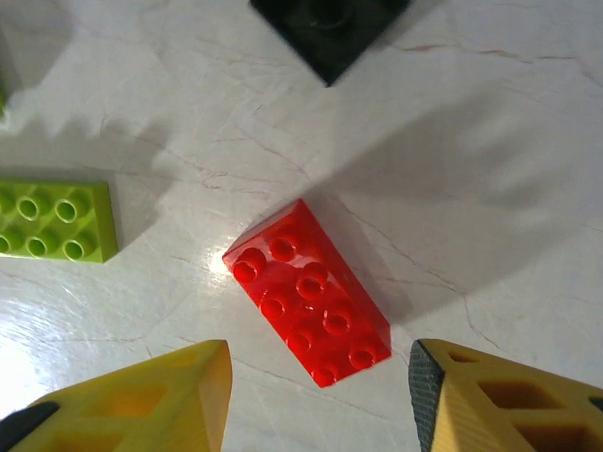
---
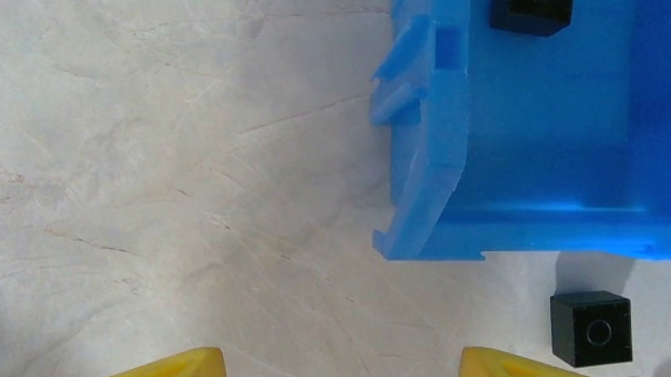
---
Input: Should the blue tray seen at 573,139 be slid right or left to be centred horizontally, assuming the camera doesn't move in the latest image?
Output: left
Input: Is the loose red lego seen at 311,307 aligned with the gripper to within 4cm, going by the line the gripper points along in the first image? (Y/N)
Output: Y
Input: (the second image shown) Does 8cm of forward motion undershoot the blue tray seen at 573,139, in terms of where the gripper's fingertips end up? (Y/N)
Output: Y
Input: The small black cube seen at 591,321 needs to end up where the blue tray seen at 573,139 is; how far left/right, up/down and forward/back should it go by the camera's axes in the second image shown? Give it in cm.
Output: 0.2 to the left, 9.1 up, 1.4 forward
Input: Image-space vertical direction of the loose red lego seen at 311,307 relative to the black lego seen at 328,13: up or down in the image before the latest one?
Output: down
